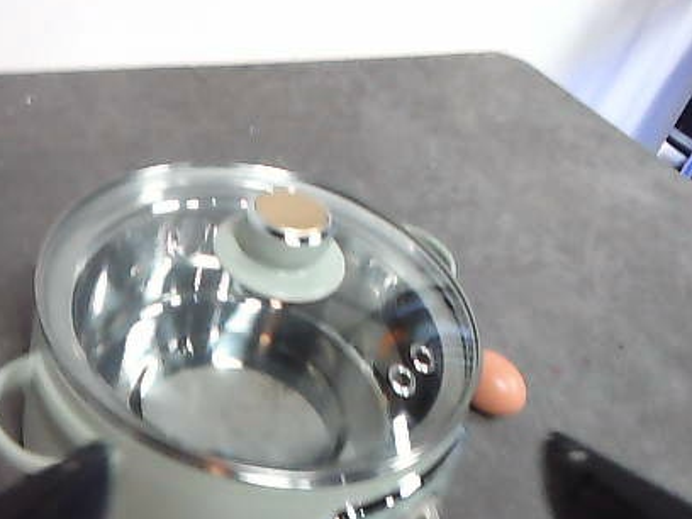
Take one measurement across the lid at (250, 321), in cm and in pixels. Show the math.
True size ≈ 23.6 cm
Edge pixels: (49, 236), (464, 413)
Size in the image = sqrt((464 - 49)^2 + (413 - 236)^2) = 451 px
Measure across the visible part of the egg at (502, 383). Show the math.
True size ≈ 4.3 cm
Edge pixels: (496, 414), (508, 360)
Size in the image = sqrt((508 - 496)^2 + (414 - 360)^2) = 55 px
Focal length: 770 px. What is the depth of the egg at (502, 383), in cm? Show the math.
Depth = focal length * true size / size in the image = 770 * 4.3 / 55 = 60.2 cm
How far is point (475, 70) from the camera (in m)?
1.083
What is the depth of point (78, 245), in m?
0.412
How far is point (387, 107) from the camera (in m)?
0.928
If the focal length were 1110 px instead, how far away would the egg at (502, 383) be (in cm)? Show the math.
Depth = focal length * true size / size in the image = 1110 * 4.3 / 55 = 86.8 cm
